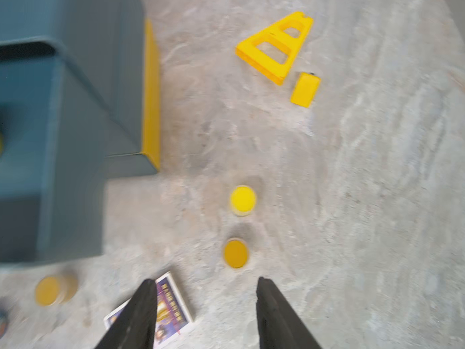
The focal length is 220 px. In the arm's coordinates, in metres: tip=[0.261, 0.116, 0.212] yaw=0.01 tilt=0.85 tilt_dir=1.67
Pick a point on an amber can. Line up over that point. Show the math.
Amber can: at (236, 253)
Going straight down, the gripper lands at: (224, 265)
Gap right in the picture ≈ 0.014 m
Gap up in the picture ≈ 0.013 m
Picture right, in the arm's axes = (cos(yaw), sin(yaw)) = (cos(0.01), sin(0.01)) = (1.000, 0.010)
Picture up, in the arm's axes = (-sin(yaw), cos(yaw)) = (-0.010, 1.000)
Move = gap right × picture right + gap up × picture up = 0.014 × (1.000, 0.010) + 0.013 × (-0.010, 1.000) = (0.014, 0.013) m
Goal = tip + move = (0.261, 0.116) + (0.014, 0.013) = (0.275, 0.129) m
Distance to move = √(0.014² + 0.013²) = 0.019 m
Lined up to begin with (within 0.02 m)? 0.019 < 0.02, so yes
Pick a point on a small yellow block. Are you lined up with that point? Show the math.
Small yellow block: at (305, 90)
Going straight down, the gripper lands at: (224, 265)
Gap right in the picture ≈ 0.128 m
Gap up in the picture ≈ 0.228 m
Picture right, in the arm's axes = (cos(yaw), sin(yaw)) = (cos(0.01), sin(0.01)) = (1.000, 0.010)
Picture up, in the arm's axes = (-sin(yaw), cos(yaw)) = (-0.010, 1.000)
Move = gap right × picture right + gap up × picture up = 0.128 × (1.000, 0.010) + 0.228 × (-0.010, 1.000) = (0.126, 0.229) m
Goal = tip + move = (0.261, 0.116) + (0.126, 0.229) = (0.387, 0.345) m
Distance to move = √(0.126² + 0.229²) = 0.261 m
Lined up (within 0.02 m)? 0.261 ≥ 0.02, so no
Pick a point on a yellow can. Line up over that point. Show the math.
Yellow can: at (243, 199)
Going straight down, the gripper lands at: (224, 265)
Gap right in the picture ≈ 0.026 m
Gap up in the picture ≈ 0.073 m
Picture right, in the arm's axes = (cos(yaw), sin(yaw)) = (cos(0.01), sin(0.01)) = (1.000, 0.010)
Picture up, in the arm's axes = (-sin(yaw), cos(yaw)) = (-0.010, 1.000)
Move = gap right × picture right + gap up × picture up = 0.026 × (1.000, 0.010) + 0.073 × (-0.010, 1.000) = (0.025, 0.073) m
Goal = tip + move = (0.261, 0.116) + (0.025, 0.073) = (0.286, 0.189) m
Distance to move = √(0.025² + 0.073²) = 0.077 m
Lined up to begin with (within 0.02 m)? 0.077 ≥ 0.02, so no
